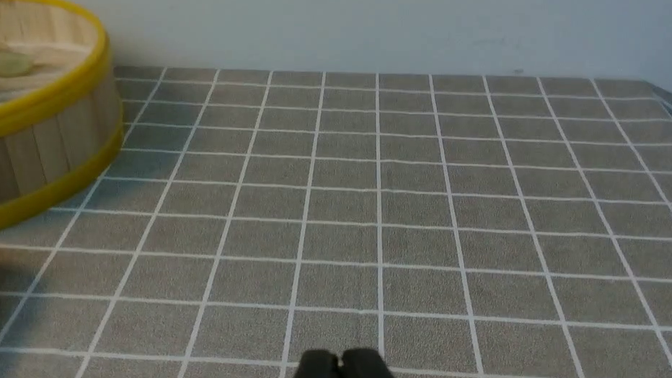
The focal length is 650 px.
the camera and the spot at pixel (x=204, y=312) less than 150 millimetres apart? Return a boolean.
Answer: false
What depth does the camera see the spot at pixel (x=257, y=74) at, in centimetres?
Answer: 60.9 centimetres
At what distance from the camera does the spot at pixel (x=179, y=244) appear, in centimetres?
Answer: 39.3 centimetres
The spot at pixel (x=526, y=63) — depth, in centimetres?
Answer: 61.0 centimetres
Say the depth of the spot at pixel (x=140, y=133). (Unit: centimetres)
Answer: 50.7 centimetres
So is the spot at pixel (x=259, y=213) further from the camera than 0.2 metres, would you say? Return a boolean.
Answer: true
